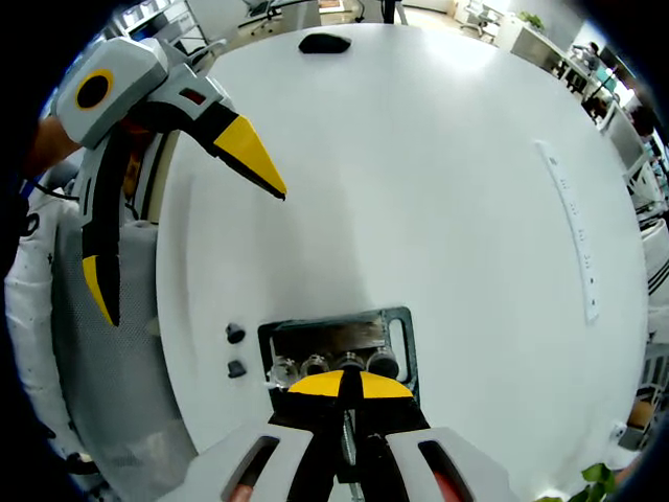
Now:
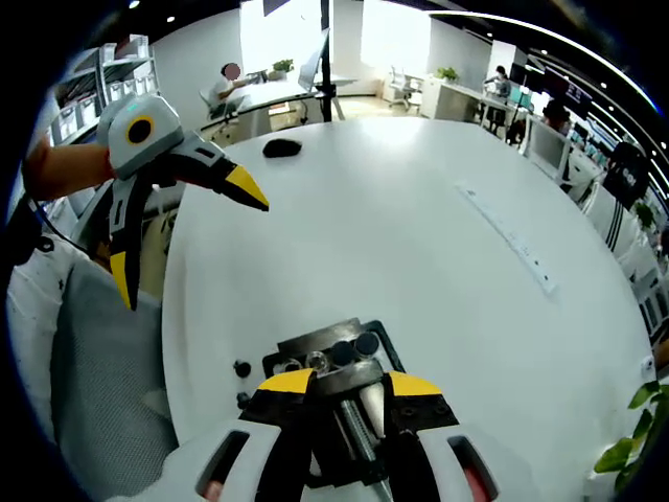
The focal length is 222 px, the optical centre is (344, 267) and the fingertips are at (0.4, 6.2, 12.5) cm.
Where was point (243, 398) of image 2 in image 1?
[235, 370]
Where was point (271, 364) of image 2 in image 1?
[266, 335]
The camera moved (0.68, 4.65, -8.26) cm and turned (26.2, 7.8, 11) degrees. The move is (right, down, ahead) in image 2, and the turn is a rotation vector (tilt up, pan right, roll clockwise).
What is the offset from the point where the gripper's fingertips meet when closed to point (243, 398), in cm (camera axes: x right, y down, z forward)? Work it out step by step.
Match in image 1: (235, 370)
Lens distortion: significant, but it mostly cancels in the depth
With the camera's turn undone = (235, 370) rotated by (-26.2, -7.8, -11) degrees = (174, 609)
Disparity in y = 609 - 398 = 211 px
Pixels from centre = 609 - 267 = 342 px
Depth = (focal length × move down - pixels from centre × move ahead) / disparity = (222 × 4.65 - 342 × (-8.26)) / 211 = (1032.3 - (-2824.92)) / 211 = 3857.22 / 211 = 18.3 cm
Right of the camera ≈ -10.6 cm
Down from the camera ≈ 13.6 cm
Offset = (right, down, depth) - fingertips = (-10.6, 13.6, 18.3) - (0.4, 6.2, 12.5) = (-11.0, 7.4, 5.8) cm
Between the fingers? no
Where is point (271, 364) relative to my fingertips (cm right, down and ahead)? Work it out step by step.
Match in image 1: (266, 335)
Lens distortion: significant, but it mostly cancels in the depth
With the camera's turn undone = (266, 335) rotated by (-26.2, -7.8, -11) degrees = (228, 513)
Disparity in y = 513 - 364 = 149 px
Pixels from centre = 513 - 267 = 246 px
Depth = (focal length × move down - pixels from centre × move ahead) / disparity = (222 × 4.65 - 246 × (-8.26)) / 149 = (1032.3 - (-2031.96)) / 149 = 3064.26 / 149 = 20.6 cm
Right of the camera ≈ -7.6 cm
Down from the camera ≈ 10.0 cm
Offset = (right, down, depth) - fingertips = (-7.6, 10.0, 20.6) - (0.4, 6.2, 12.5) = (-8.0, 3.8, 8.1) cm
Between the fingers? no
